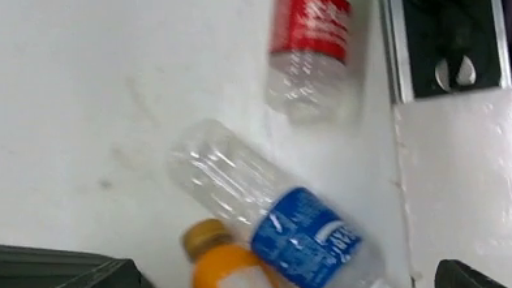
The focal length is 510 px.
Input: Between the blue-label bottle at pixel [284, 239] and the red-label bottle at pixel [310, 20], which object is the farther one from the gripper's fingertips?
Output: the red-label bottle
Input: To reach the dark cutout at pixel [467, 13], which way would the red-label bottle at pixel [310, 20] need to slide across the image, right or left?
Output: right
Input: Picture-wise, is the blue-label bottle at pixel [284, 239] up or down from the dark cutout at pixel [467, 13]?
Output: down
